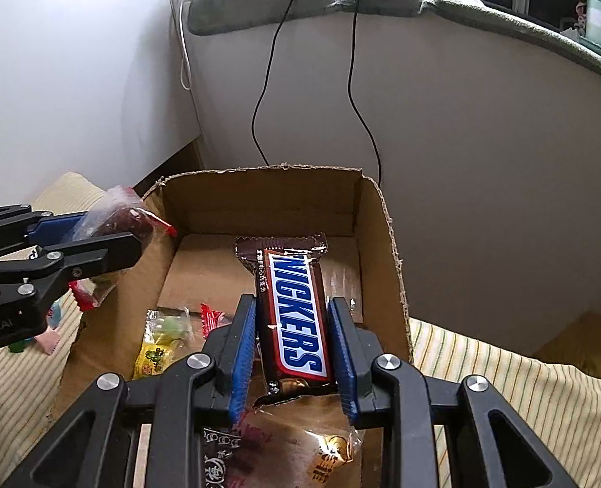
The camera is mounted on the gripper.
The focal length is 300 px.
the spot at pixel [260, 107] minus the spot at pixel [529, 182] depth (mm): 145
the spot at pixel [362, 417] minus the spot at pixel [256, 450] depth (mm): -40
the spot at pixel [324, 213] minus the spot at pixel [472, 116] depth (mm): -96
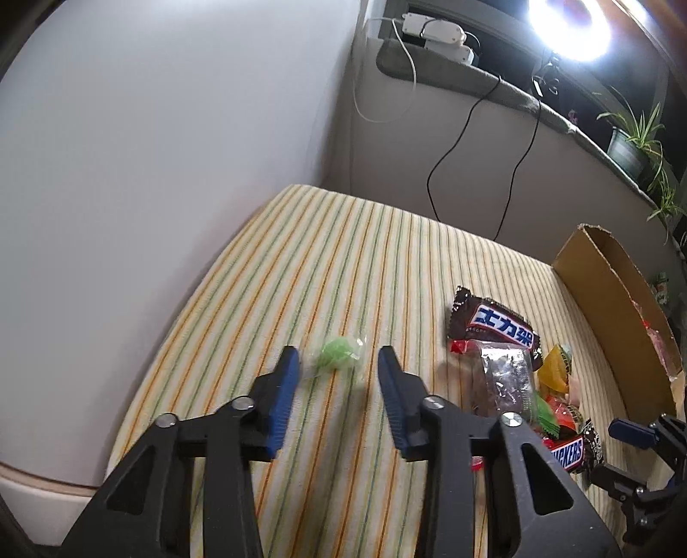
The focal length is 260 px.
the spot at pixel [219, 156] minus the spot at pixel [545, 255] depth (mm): -382
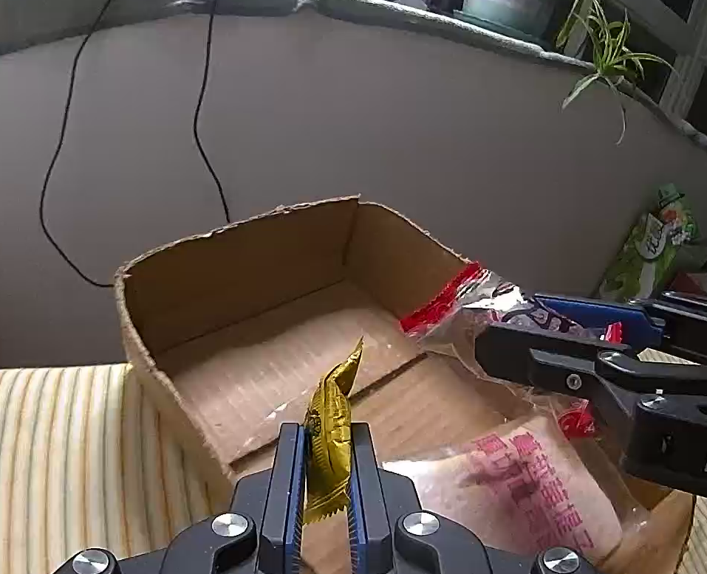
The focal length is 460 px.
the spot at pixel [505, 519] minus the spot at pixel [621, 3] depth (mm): -1029
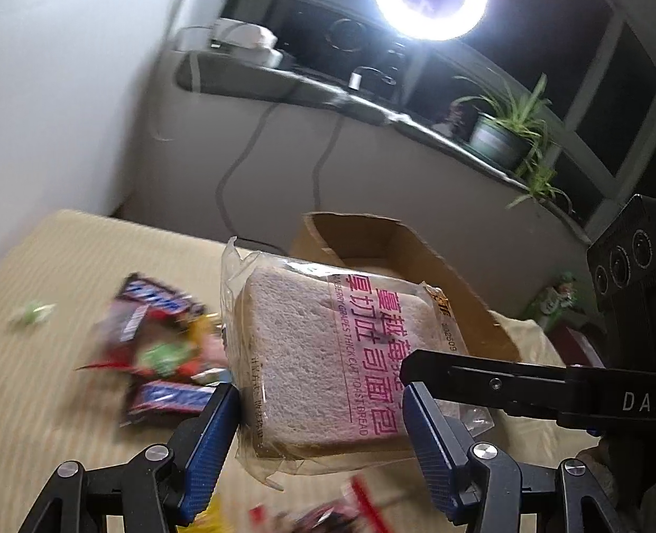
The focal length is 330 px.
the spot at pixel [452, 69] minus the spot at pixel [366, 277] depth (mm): 993
